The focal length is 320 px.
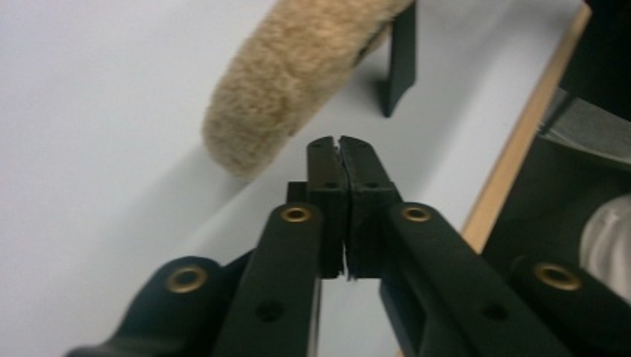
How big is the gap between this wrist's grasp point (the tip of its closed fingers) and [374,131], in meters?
0.138

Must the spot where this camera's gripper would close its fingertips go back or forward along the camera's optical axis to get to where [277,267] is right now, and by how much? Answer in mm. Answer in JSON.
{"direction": "back", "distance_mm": 45}

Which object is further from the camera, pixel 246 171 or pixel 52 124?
pixel 52 124

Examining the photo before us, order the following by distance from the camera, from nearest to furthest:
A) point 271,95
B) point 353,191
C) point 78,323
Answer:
point 353,191, point 271,95, point 78,323

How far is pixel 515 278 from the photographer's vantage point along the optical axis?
61 mm

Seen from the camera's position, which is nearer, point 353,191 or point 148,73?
point 353,191

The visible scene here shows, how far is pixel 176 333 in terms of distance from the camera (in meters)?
0.050

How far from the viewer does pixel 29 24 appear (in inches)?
9.01

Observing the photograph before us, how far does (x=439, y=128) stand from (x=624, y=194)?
0.190m

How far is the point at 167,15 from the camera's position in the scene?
0.840 feet

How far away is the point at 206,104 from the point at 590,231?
12.27 inches

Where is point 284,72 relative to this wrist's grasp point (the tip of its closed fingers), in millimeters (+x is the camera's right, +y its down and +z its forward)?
(-16, -34, 11)

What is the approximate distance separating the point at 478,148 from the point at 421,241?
0.682 feet

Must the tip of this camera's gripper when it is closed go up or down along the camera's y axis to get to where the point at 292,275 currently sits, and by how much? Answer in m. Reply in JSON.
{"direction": "down", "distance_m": 0.023}

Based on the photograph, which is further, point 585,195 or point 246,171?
point 585,195

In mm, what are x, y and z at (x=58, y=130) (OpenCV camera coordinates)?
(-157, -30, 195)

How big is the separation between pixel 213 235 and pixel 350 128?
4.72 inches

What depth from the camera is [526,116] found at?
0.272 m

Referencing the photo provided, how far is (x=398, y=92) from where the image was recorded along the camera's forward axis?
0.801 feet

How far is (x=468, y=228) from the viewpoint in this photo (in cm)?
21.2

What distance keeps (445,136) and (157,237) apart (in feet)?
0.685

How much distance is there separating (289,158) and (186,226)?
0.076m

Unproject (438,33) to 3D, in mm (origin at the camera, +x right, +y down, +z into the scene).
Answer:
(117, -139, 307)

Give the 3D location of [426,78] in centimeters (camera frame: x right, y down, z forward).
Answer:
(9.4, -8.6, 27.4)

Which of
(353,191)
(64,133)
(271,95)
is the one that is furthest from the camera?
(64,133)

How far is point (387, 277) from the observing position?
8.4 centimetres

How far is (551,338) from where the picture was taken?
0.152 ft
